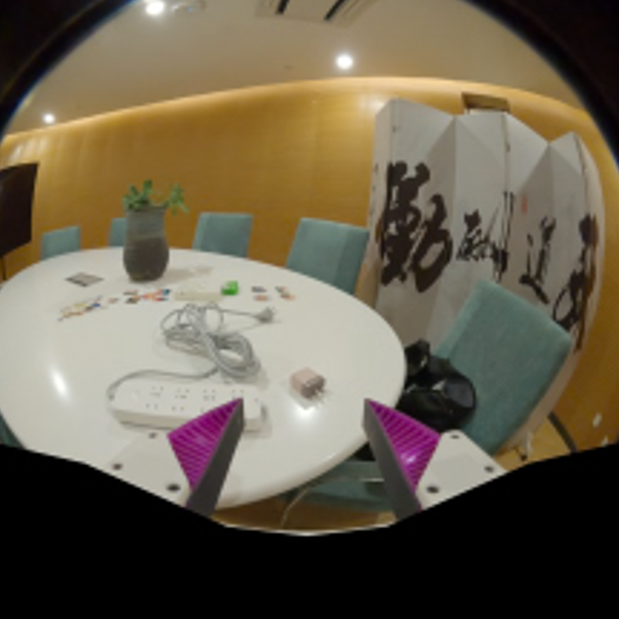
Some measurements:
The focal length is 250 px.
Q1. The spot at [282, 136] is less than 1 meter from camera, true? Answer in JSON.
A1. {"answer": false}

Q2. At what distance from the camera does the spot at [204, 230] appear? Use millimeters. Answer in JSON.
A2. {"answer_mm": 1733}

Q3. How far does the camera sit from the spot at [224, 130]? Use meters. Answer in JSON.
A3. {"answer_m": 2.415}

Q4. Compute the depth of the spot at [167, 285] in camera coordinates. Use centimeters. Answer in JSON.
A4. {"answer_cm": 79.7}

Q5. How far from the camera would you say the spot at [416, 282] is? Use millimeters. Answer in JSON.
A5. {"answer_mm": 1466}

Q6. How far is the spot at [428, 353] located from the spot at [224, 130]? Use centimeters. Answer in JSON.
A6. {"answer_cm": 326.1}

